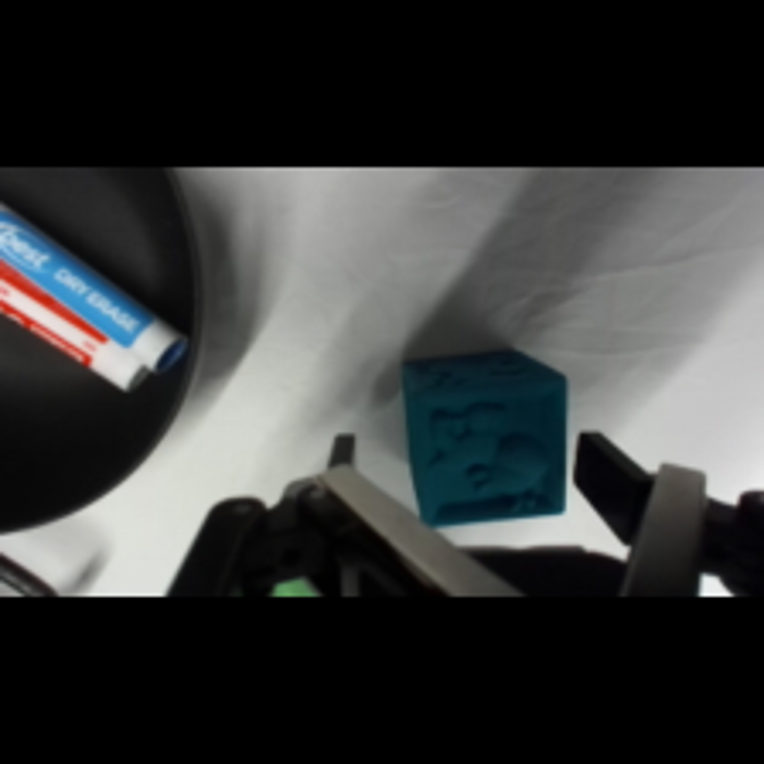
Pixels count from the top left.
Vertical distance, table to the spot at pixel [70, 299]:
2.6 centimetres
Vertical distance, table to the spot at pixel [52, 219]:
0.0 centimetres
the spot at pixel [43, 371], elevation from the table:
0.0 centimetres
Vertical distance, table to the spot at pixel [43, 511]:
5.9 centimetres
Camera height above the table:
18.8 centimetres
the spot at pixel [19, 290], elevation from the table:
2.2 centimetres
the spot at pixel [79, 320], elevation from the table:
2.1 centimetres
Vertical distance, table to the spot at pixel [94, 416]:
1.6 centimetres
